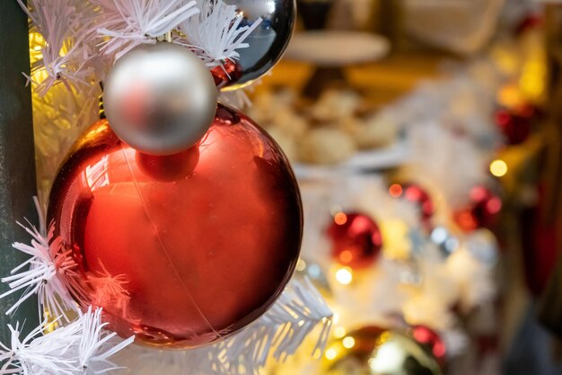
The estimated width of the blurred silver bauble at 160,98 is 5.9 cm.
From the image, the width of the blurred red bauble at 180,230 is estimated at 13.8 cm.
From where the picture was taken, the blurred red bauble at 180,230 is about 55.9 cm away.
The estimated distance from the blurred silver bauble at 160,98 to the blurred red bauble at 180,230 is 7.9 cm.
